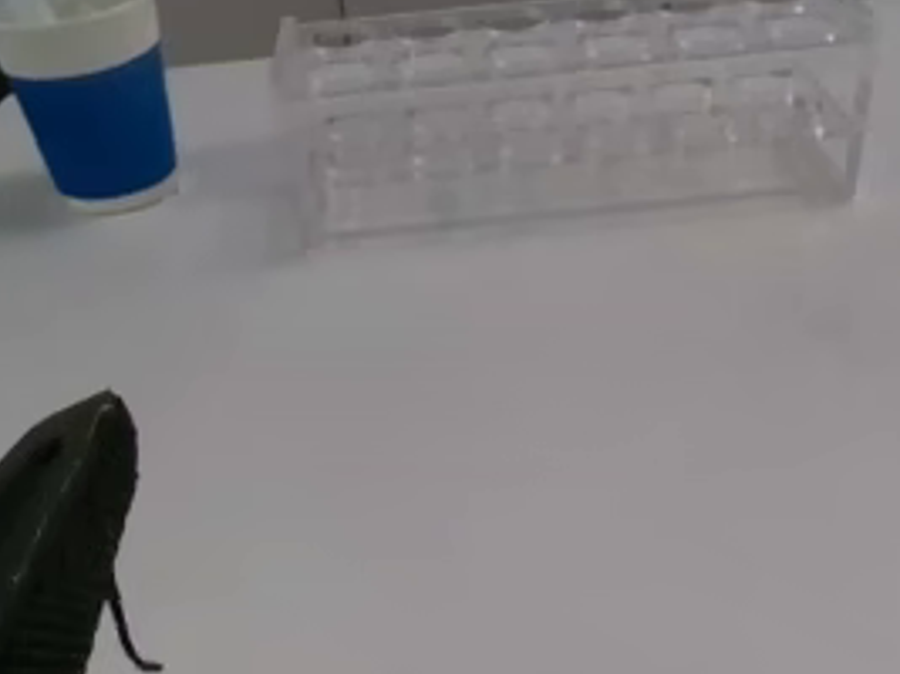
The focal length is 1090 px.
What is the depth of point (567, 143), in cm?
44.9
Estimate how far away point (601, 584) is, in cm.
30.5
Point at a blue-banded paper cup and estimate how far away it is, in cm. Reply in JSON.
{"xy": [79, 62], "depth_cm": 45.9}
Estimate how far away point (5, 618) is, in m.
0.085
